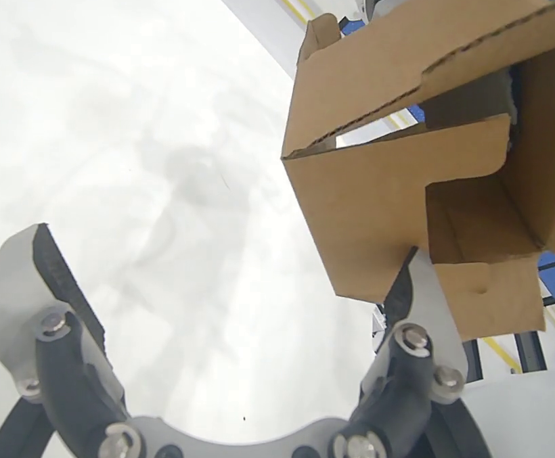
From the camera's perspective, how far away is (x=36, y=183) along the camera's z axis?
22.3 cm

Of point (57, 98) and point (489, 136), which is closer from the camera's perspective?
point (489, 136)

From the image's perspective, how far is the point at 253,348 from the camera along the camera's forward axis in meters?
0.31

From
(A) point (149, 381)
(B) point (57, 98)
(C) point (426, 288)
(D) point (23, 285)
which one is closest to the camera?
(D) point (23, 285)

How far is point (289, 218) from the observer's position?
0.44 meters

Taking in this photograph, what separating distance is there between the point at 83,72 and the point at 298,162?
298mm

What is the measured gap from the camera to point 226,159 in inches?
15.55

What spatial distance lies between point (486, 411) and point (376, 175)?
0.52 m

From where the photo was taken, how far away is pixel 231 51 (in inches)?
19.62

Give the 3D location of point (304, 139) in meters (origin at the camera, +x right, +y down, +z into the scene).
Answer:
(0.008, -0.027, 0.102)

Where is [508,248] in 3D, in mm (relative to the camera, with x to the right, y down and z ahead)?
(86, 7, 127)

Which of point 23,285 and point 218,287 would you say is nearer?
point 23,285

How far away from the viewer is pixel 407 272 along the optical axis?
11.3cm

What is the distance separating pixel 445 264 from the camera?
5.19 inches

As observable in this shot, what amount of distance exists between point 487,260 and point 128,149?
0.29 metres

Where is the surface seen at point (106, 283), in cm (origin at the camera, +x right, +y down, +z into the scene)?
(-13.0, 4.1, 23.3)

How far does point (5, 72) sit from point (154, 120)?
0.14 m

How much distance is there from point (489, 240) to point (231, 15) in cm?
57.6

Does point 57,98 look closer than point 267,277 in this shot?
Yes

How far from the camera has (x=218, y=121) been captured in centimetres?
41.1

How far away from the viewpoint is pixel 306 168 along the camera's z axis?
104 millimetres

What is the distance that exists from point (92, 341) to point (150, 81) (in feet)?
1.15

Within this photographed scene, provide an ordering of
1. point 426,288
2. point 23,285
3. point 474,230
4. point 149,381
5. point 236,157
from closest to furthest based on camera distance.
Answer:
point 23,285
point 426,288
point 474,230
point 149,381
point 236,157
